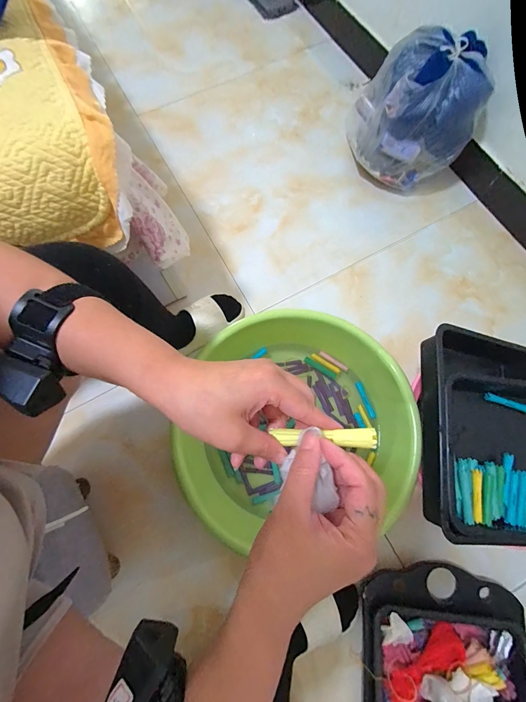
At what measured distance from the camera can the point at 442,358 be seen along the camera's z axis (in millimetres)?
564

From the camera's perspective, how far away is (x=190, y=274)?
0.83 metres

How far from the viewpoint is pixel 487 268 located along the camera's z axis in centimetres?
84.5

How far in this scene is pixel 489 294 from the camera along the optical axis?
0.81m

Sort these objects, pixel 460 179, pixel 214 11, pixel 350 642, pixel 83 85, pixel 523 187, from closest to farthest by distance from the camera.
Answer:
pixel 83 85
pixel 350 642
pixel 523 187
pixel 460 179
pixel 214 11

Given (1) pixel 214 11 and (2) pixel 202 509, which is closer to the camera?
(2) pixel 202 509

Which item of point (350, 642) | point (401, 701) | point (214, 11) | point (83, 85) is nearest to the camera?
point (83, 85)

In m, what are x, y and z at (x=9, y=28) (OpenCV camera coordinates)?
(-0.343, -0.436, 0.421)

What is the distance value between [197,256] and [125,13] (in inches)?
42.46

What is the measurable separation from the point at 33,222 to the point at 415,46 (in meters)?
0.89

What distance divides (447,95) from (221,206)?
23.56 inches

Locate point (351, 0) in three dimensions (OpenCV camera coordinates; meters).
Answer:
(0.328, -1.298, 1.156)

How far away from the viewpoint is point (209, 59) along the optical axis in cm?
108.1

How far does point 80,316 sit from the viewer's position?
0.800 feet

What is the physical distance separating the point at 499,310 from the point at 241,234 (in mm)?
709

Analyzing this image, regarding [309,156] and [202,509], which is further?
[309,156]

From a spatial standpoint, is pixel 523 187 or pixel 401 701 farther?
pixel 523 187

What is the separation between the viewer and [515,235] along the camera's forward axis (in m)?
0.86

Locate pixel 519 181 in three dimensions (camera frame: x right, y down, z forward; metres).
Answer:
(0.675, -0.445, 0.820)

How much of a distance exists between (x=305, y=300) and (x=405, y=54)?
607 mm

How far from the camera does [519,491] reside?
1.727ft

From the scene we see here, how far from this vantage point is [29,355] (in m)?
0.24

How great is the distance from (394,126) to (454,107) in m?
0.12
